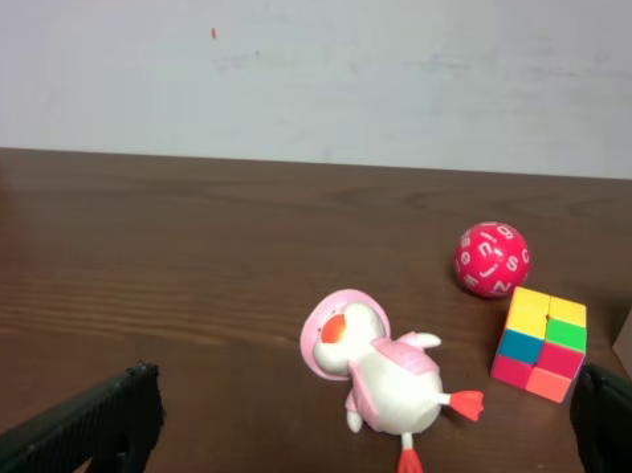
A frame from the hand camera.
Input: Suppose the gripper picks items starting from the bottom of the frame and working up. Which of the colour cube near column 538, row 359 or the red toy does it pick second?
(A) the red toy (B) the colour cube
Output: A
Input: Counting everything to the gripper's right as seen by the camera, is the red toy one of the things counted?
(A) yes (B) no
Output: A
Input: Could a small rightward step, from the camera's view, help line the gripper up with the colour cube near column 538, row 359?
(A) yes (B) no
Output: A
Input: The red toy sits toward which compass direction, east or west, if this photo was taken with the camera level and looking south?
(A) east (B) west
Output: B
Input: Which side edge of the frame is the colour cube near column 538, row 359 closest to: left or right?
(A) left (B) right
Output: B
